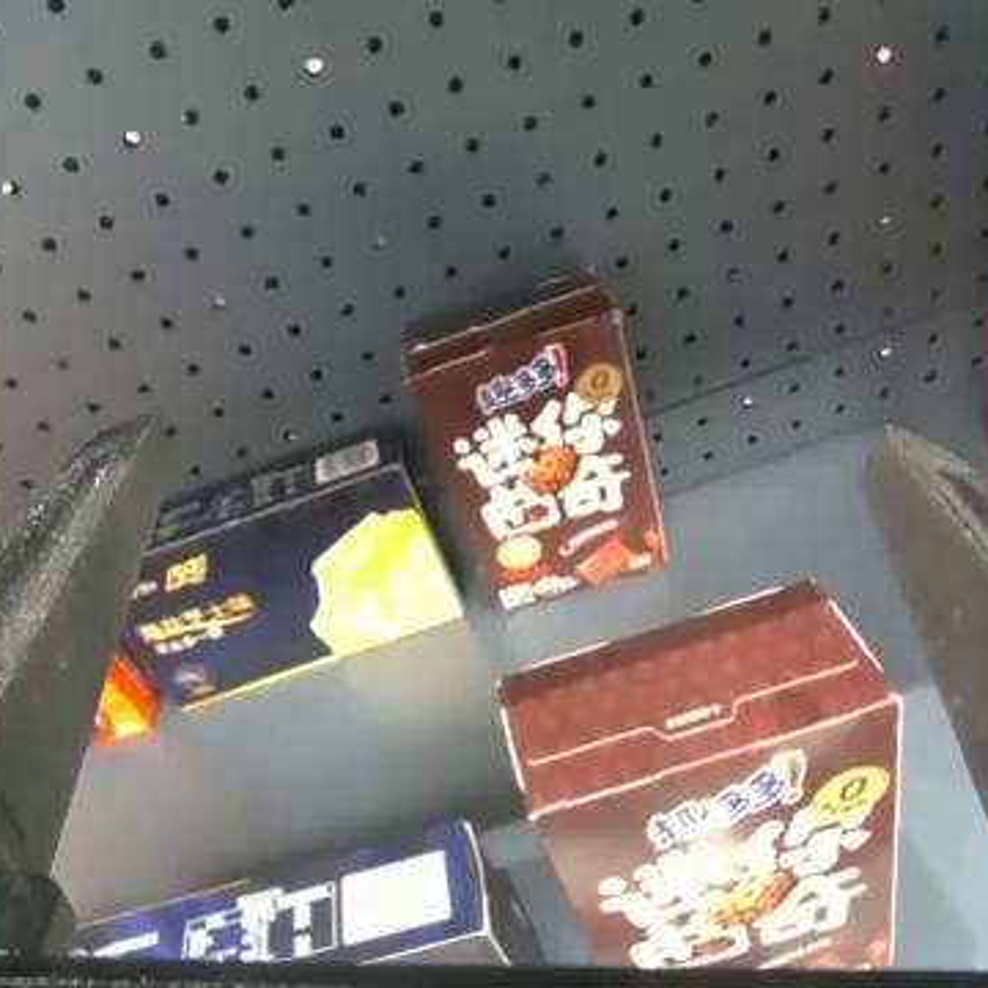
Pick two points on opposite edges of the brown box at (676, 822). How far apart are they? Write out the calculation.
Physical size ≈ 8.8 cm
Edges: (553, 858), (899, 757)
Size in pixels = sqrt((899 - 553)^2 + (858 - 757)^2) = 360 px
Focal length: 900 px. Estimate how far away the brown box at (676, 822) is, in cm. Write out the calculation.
Depth = focal length * physical size / size in pixels = 900 * 8.8 / 360 = 22.0 cm
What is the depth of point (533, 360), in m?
0.376
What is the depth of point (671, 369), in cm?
44.6
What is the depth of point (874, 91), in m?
0.379
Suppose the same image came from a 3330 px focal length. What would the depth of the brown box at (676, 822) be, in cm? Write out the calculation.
Depth = focal length * physical size / size in pixels = 3330 * 8.8 / 360 = 81.4 cm
